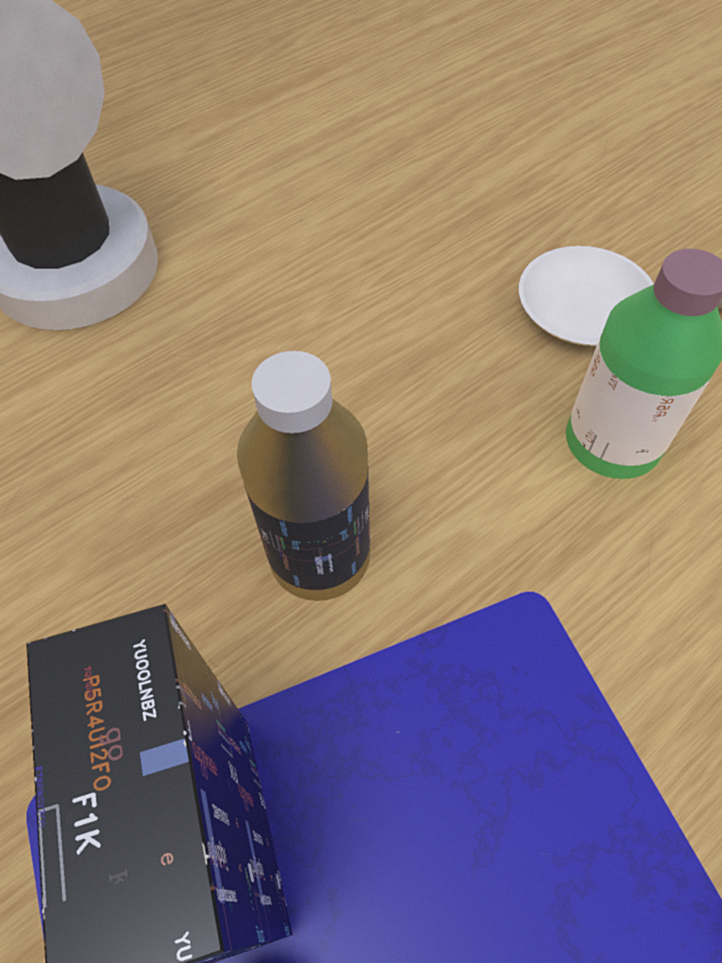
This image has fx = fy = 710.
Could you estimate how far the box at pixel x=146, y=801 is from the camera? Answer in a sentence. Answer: I'd say 18.8 centimetres.
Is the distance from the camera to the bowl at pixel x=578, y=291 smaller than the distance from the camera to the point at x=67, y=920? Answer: Nope.
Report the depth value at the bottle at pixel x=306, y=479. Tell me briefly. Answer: Approximately 29.0 centimetres.
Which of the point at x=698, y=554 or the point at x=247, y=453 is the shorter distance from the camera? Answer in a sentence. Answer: The closer one is the point at x=247, y=453.
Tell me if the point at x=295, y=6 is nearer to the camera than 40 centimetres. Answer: Nope.
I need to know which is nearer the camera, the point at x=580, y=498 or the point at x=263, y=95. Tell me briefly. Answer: Closer: the point at x=580, y=498
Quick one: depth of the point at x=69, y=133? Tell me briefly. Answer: Estimated at 40.4 centimetres.
